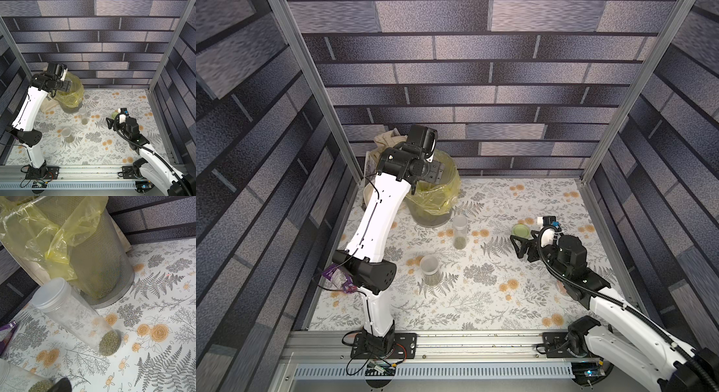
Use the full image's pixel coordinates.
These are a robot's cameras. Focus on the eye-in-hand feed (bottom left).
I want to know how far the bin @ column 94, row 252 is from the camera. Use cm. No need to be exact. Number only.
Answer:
37
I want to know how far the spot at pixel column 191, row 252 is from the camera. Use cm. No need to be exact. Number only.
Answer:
41
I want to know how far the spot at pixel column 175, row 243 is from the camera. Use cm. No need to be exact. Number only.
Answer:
48
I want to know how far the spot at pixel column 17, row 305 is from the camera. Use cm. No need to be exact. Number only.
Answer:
80
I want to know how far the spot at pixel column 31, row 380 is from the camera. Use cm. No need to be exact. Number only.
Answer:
35
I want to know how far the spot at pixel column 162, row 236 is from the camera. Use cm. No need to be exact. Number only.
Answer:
57
